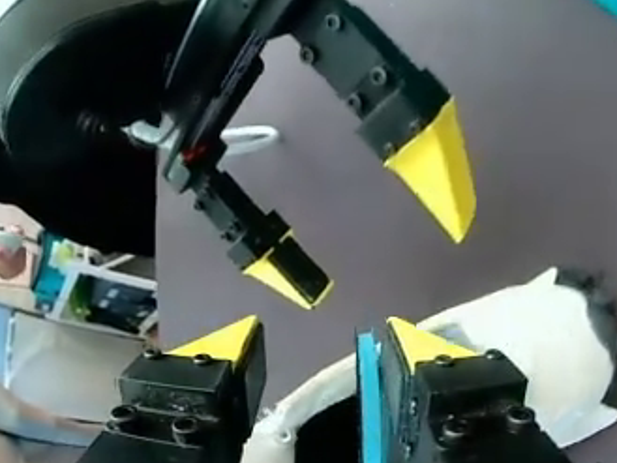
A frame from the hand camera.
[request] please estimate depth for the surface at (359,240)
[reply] Roughly 11.9 inches.
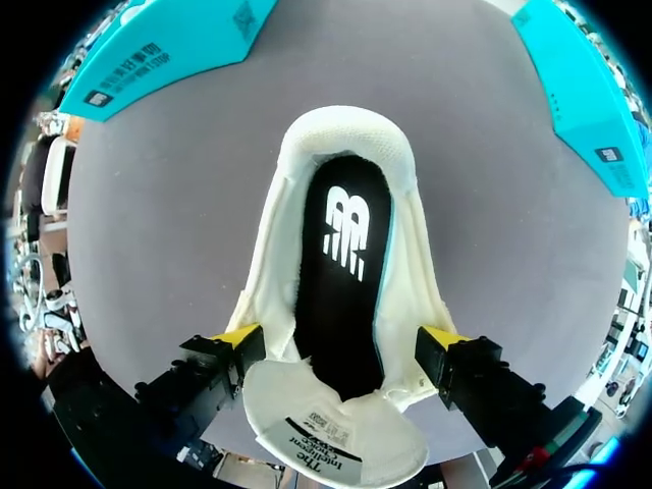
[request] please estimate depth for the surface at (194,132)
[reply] Roughly 6.3 inches.
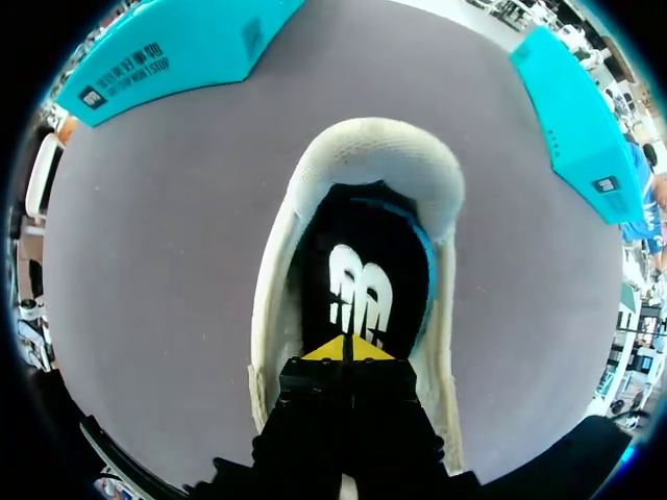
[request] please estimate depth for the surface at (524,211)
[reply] Roughly 7.2 inches.
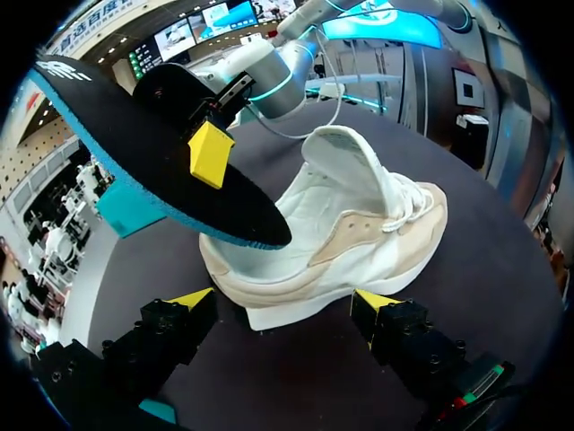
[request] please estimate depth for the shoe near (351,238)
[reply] Roughly 4.9 inches.
